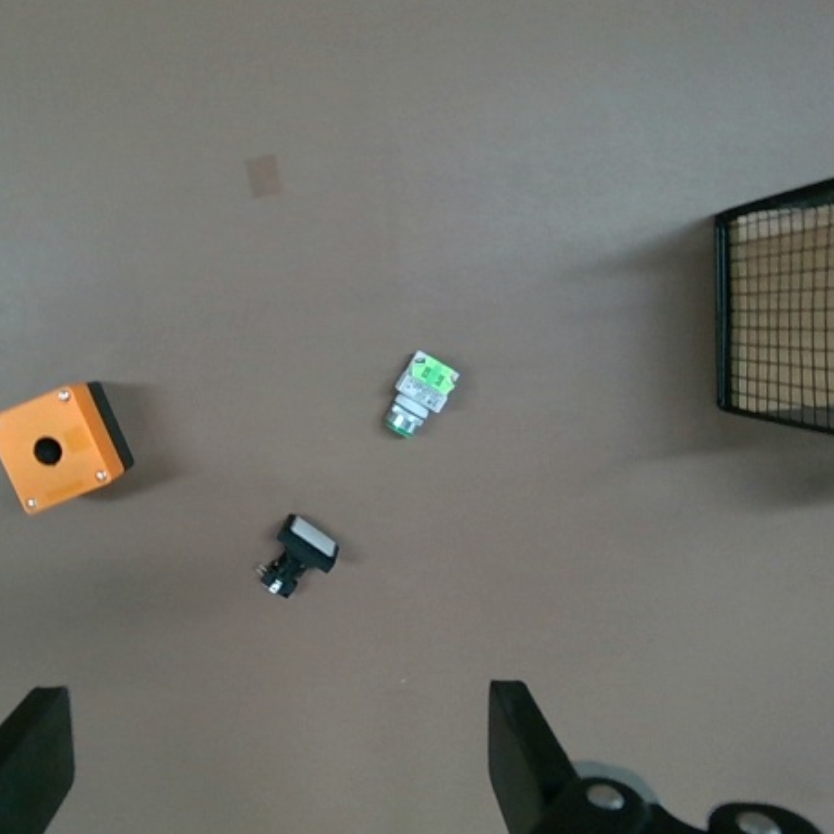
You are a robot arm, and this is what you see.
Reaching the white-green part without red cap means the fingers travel 3.3 inches right, 2.6 inches up and 15.2 inches forward.
